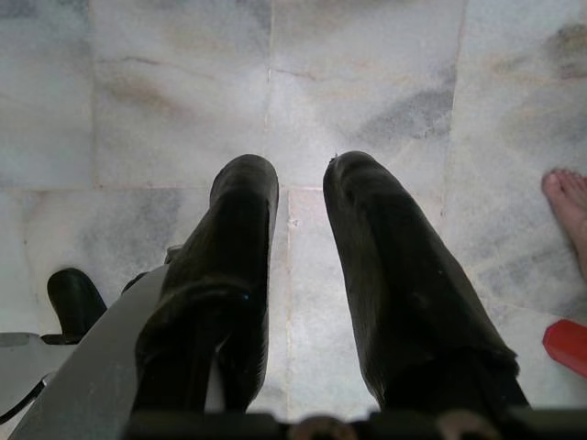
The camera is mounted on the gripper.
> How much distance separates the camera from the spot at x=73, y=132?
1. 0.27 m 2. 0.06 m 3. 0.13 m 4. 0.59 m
4
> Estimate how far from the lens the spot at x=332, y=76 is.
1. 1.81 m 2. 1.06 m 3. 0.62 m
3
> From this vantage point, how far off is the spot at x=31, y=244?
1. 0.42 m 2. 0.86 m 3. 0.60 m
3
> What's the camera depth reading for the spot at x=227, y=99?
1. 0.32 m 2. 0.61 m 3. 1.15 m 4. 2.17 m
2
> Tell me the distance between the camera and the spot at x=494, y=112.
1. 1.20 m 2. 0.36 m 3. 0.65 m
3
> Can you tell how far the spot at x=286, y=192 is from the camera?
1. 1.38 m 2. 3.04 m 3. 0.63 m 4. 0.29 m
3
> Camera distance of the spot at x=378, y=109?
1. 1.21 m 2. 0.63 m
2
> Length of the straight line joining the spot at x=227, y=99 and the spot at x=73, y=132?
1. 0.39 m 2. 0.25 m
2
